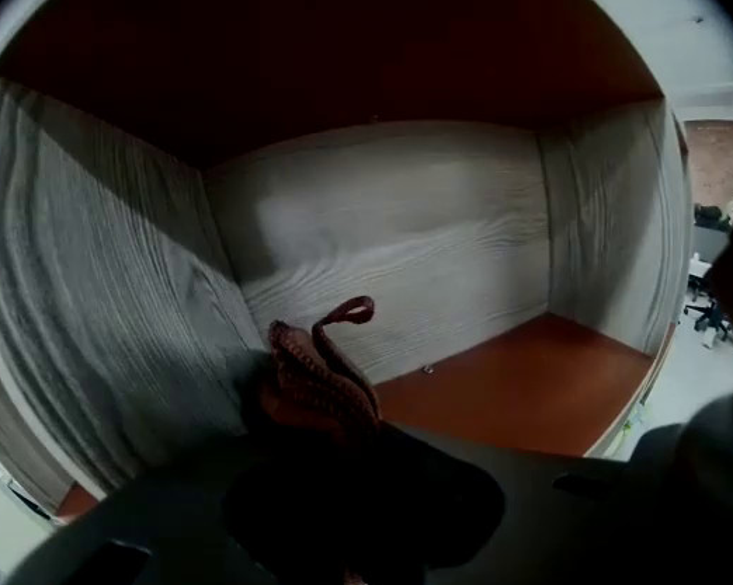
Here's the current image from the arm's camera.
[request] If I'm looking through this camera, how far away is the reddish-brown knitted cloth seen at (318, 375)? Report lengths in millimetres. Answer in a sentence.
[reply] Measured from the camera, the reddish-brown knitted cloth seen at (318, 375) is 93 mm away.
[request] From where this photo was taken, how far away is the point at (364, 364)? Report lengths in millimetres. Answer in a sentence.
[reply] In this image, the depth of the point at (364, 364) is roughly 178 mm.
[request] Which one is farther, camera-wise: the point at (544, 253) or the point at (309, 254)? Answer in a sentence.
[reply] Measured from the camera, the farther of the point at (544, 253) and the point at (309, 254) is the point at (544, 253).
